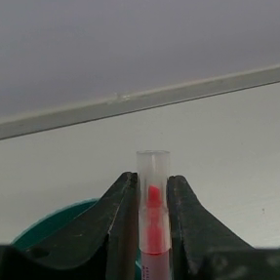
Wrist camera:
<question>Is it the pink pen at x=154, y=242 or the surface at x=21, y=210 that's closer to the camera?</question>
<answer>The pink pen at x=154, y=242</answer>
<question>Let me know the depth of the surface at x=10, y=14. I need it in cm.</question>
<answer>Around 36.2 cm</answer>
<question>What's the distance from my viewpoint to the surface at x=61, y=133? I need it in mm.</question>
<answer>Around 412 mm</answer>
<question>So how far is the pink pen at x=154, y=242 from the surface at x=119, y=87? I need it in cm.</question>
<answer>Around 32.0 cm</answer>
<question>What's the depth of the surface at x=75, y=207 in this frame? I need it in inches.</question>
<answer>Around 9.4 in</answer>
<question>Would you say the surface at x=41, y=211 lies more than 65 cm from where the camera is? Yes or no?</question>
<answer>No</answer>
